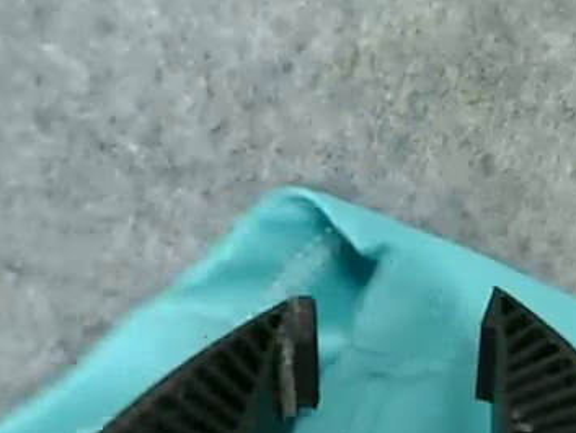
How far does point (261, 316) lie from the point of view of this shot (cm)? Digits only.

12.2

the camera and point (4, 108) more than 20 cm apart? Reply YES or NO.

NO.

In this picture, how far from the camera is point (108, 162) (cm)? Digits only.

12.6

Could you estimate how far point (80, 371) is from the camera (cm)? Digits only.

12.6

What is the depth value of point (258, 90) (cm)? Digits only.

13.3

